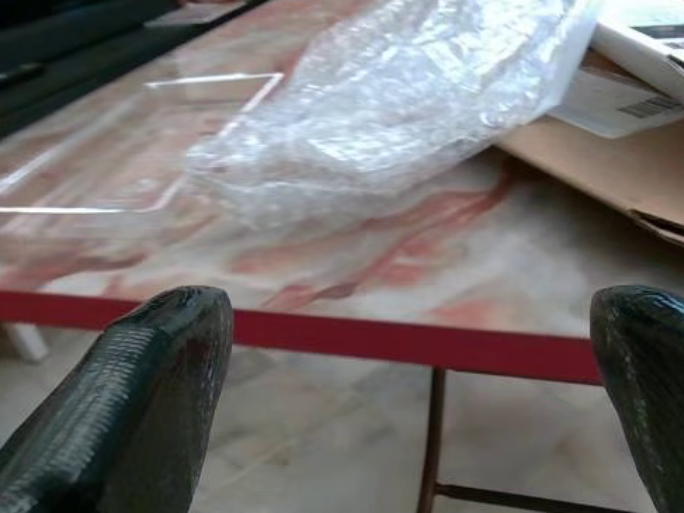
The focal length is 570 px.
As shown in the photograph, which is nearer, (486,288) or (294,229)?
(486,288)

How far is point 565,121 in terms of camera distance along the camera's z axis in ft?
0.797

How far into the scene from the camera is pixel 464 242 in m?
0.214

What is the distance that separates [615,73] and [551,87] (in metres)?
0.068

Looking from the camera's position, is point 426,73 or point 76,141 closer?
point 426,73

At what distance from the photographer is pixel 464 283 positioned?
0.195 m

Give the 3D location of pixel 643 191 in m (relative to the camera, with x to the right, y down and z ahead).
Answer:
(0.104, -0.022, 0.191)

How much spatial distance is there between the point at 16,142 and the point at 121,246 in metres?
0.205

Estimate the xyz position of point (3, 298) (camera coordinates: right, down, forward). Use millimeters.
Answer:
(-135, 17, 235)

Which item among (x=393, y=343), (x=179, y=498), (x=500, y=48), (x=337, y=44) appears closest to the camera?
(x=179, y=498)

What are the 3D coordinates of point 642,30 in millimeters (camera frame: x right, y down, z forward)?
(122, -92, 226)

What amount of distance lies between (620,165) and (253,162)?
0.141 m

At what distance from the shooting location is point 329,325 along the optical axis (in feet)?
0.631

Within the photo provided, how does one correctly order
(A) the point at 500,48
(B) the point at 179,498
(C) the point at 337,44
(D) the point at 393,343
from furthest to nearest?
1. (C) the point at 337,44
2. (A) the point at 500,48
3. (D) the point at 393,343
4. (B) the point at 179,498

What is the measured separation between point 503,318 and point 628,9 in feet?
0.603

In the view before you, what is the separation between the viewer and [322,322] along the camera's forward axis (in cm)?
19.2

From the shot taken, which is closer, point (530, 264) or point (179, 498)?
point (179, 498)

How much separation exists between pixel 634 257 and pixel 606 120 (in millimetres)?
80

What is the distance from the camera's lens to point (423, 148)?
222mm

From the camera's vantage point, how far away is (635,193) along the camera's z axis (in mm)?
191

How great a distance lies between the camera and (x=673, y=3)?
0.270m

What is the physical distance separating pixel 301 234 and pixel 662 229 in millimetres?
130

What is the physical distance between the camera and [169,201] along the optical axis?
0.270m
